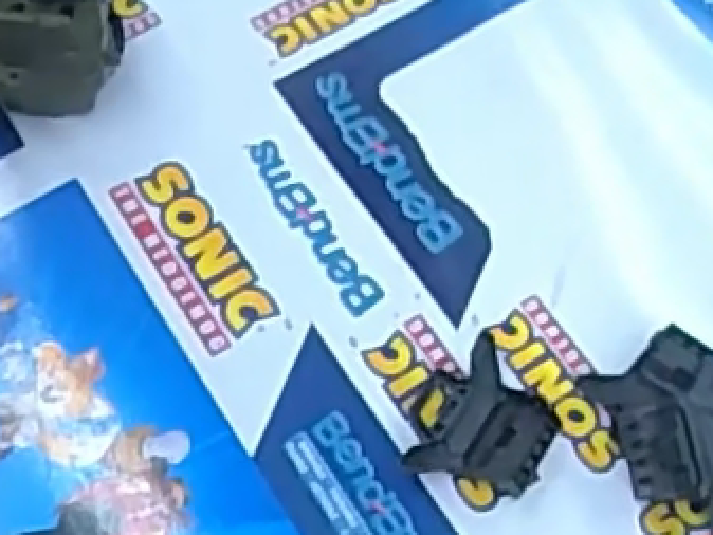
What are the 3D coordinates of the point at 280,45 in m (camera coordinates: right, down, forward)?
(-0.038, -0.111, 0.601)

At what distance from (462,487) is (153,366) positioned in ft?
0.465

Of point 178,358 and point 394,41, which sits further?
point 394,41

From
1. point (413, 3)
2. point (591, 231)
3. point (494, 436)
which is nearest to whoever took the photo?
point (494, 436)

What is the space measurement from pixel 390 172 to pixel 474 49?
8.3cm

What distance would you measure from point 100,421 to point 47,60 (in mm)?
162

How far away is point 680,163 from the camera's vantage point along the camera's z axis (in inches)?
22.76

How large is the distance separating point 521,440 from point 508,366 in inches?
1.49

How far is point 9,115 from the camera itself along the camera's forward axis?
0.569 m

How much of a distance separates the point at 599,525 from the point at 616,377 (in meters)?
0.061

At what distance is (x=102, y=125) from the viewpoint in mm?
580

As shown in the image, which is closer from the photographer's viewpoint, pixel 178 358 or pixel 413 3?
pixel 178 358

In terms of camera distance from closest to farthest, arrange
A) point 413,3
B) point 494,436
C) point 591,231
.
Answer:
point 494,436 → point 591,231 → point 413,3

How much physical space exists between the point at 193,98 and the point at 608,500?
0.865 ft

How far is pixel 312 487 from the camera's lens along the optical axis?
0.511m

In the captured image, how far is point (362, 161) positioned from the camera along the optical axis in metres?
0.576

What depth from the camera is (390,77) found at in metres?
0.594

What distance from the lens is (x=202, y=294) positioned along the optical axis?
0.547 meters

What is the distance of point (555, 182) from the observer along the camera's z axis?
0.574 meters

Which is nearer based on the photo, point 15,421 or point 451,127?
point 15,421

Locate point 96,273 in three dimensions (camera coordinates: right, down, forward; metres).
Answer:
(-0.119, 0.003, 0.549)

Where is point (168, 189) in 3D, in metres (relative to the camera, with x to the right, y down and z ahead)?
(-0.088, -0.037, 0.564)

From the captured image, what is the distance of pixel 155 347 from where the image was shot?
21.05 inches
